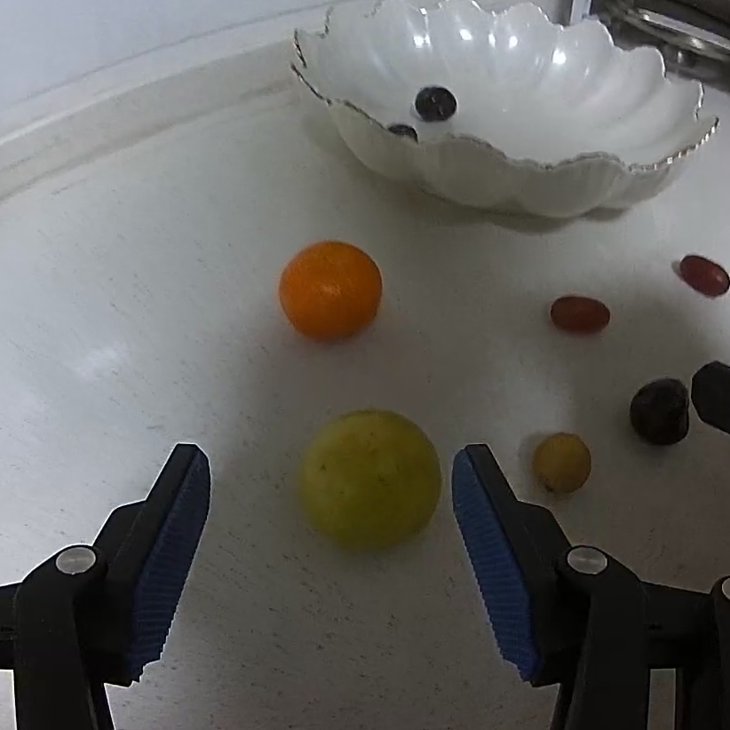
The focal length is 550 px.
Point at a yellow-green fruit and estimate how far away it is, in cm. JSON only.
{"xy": [368, 484], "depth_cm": 16.1}
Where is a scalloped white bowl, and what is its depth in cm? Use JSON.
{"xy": [566, 123], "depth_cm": 36.9}
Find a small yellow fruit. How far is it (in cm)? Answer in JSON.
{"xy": [560, 460], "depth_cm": 18.4}
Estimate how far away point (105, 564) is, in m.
0.074
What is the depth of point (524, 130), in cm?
36.1
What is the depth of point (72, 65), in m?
0.342
